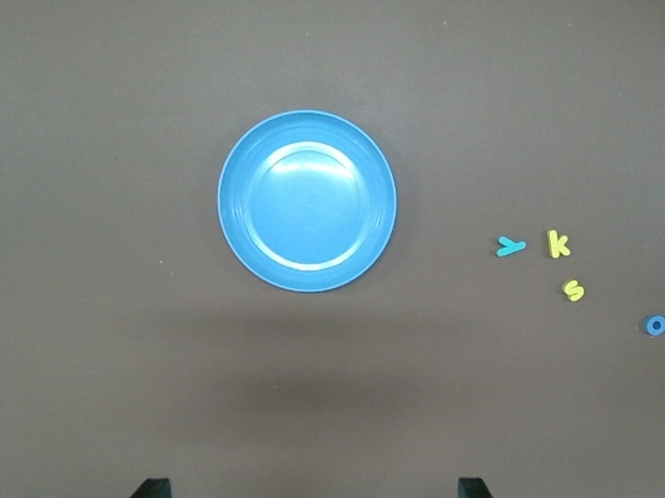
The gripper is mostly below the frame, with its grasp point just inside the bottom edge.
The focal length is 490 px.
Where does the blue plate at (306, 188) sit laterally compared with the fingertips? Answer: 0.037 m to the left
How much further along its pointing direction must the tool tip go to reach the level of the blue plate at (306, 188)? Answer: About 0.402 m
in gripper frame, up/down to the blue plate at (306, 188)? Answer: 0.161 m up
